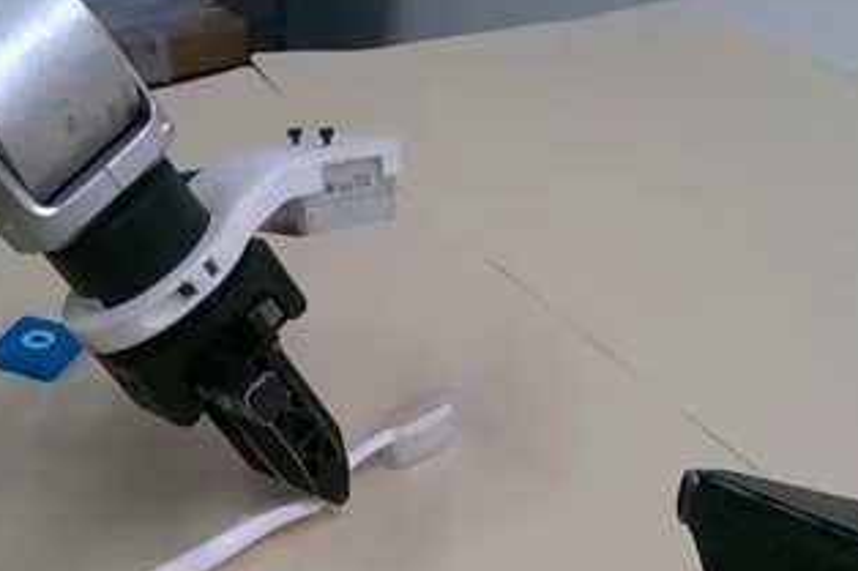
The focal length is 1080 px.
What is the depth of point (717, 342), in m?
0.483
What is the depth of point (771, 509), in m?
0.088
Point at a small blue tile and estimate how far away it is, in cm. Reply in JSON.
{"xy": [34, 351], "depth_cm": 46.9}
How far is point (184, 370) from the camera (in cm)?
33.6
